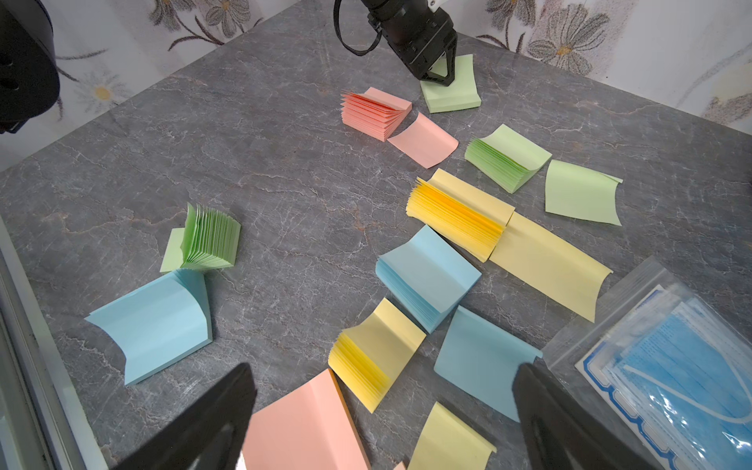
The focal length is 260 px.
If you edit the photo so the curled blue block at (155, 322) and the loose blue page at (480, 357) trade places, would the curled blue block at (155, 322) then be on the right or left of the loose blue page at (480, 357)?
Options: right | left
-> right
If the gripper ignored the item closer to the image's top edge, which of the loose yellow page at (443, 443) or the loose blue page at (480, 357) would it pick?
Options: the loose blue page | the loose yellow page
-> the loose yellow page
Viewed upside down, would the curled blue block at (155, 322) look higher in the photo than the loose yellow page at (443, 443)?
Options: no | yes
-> no
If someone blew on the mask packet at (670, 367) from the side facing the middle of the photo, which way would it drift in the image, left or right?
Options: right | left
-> right
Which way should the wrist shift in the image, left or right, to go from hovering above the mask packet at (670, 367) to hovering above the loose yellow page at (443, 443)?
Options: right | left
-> left
